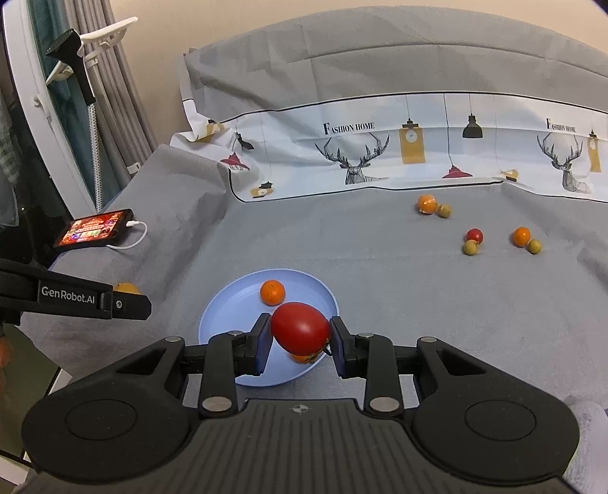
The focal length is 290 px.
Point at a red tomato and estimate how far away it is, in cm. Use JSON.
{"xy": [300, 328], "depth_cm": 12.7}
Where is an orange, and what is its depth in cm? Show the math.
Pixel: (273, 290)
Endpoints: (272, 279), (272, 305)
Size in pixels = 305 − 279 = 26 px
Actual size ≈ 3.8 cm
Distance from the camera = focal length × actual size ÷ size in pixels = 290 × 3.8 ÷ 26 = 42.4 cm
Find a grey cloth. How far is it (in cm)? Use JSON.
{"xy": [366, 50], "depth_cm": 53.5}
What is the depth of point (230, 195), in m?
0.633
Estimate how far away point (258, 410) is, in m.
0.055
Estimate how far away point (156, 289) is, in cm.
41.4
